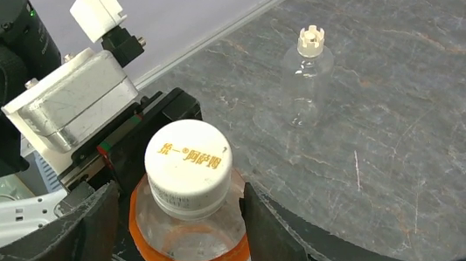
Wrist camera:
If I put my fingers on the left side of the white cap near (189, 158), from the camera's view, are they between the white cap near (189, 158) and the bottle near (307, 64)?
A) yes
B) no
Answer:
B
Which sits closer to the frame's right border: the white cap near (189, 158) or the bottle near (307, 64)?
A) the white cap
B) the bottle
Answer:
B
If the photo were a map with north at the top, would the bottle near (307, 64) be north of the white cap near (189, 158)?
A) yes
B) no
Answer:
A
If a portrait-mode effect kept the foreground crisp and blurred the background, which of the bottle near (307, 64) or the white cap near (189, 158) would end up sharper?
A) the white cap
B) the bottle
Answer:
A
